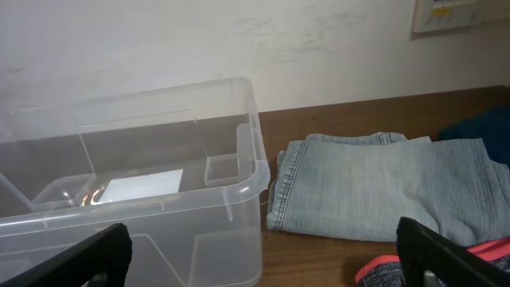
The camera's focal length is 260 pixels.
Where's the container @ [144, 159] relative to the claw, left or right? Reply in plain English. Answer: That's left.
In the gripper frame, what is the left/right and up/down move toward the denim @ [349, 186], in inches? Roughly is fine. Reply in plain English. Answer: You'd move 5 in right and 4 in down.
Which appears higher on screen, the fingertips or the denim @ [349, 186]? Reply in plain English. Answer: In the photo, the denim @ [349, 186] appears higher than the fingertips.
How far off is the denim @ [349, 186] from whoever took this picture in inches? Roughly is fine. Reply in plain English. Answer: Looks like 12 in.
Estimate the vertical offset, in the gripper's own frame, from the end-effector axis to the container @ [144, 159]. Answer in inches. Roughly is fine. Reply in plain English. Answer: You'd move 6 in down.
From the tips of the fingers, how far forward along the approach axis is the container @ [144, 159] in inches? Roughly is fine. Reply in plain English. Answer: Around 13 in to go.
